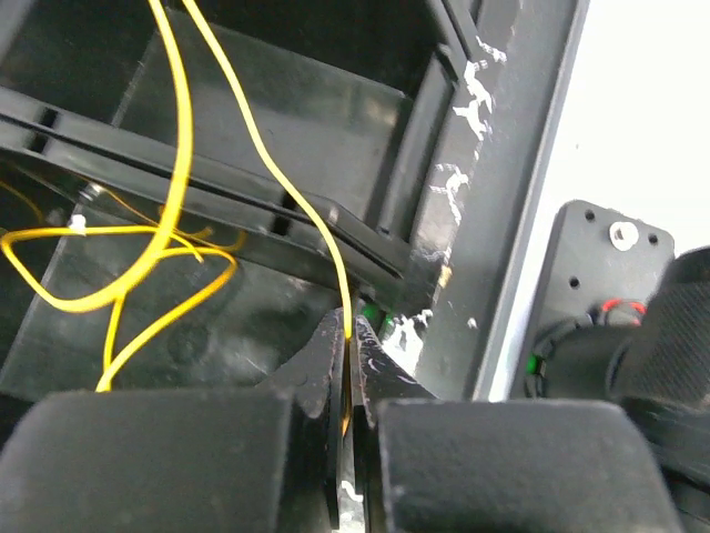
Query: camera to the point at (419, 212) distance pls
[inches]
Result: It's 8.2 in away.
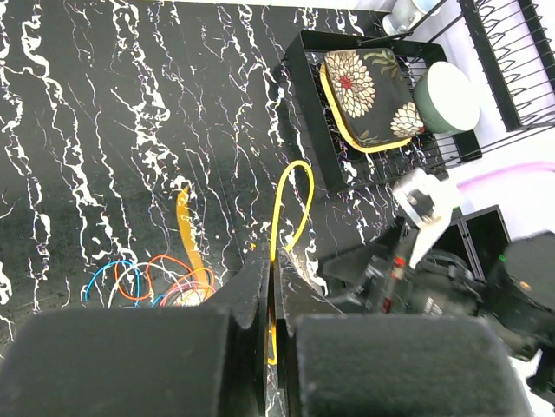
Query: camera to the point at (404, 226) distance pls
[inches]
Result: It's 13.4 in away.
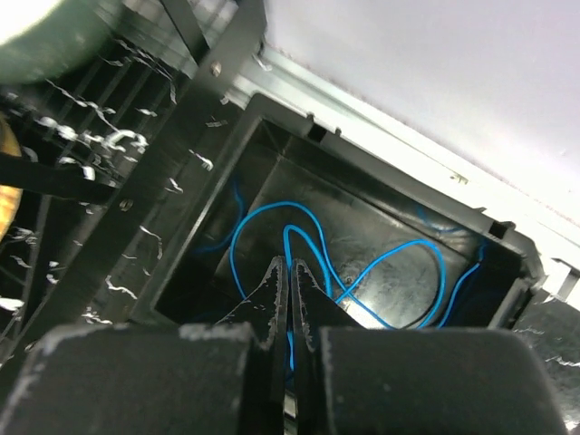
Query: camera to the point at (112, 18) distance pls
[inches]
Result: It's 8.5 in away.
